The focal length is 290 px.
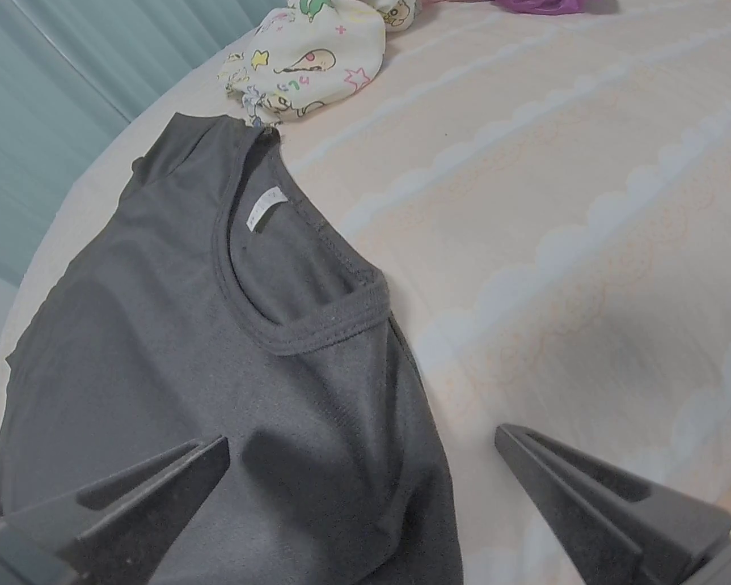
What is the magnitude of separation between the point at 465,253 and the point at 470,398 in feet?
0.185

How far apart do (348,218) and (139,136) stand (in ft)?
2.510

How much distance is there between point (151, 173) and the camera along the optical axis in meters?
0.278

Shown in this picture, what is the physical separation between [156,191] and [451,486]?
33.9cm

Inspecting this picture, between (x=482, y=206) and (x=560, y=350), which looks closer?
(x=560, y=350)

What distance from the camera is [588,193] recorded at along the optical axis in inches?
4.17

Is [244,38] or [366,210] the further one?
[244,38]

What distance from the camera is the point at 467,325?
0.102 m

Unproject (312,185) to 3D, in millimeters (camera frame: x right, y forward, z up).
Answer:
(-32, 171, 65)

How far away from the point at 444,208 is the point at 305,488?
125 mm

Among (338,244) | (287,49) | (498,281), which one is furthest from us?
(287,49)

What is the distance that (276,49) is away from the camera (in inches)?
8.27

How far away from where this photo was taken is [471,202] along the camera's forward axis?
0.412 feet

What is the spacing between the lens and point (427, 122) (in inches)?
6.40

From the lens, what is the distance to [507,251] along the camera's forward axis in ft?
0.357

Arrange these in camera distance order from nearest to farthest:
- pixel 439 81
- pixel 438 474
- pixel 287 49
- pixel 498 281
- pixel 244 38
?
pixel 438 474
pixel 498 281
pixel 439 81
pixel 287 49
pixel 244 38

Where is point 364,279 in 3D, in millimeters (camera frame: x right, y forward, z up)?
(0, 122, 6)

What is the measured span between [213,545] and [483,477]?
0.348ft

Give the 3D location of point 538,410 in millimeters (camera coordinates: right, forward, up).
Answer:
(55, 81, -37)

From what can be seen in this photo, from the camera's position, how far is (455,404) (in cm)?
9.1

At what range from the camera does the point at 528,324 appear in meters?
0.094

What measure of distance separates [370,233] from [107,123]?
181.3 cm

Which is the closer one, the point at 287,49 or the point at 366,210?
the point at 366,210
